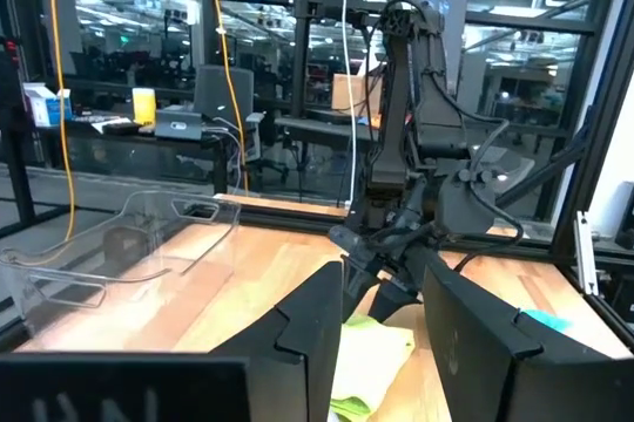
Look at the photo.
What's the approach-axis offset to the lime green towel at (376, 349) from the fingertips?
Ignoring sideways offset, the lime green towel at (376, 349) is ahead of the fingertips along the gripper's pointing direction by 27.1 cm.
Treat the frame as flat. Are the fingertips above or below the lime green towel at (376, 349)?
In the frame, the fingertips are above the lime green towel at (376, 349).
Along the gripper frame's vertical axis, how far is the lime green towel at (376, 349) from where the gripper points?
In the wrist camera image, the vertical offset of the lime green towel at (376, 349) from the gripper's pointing line is 24.8 cm down.
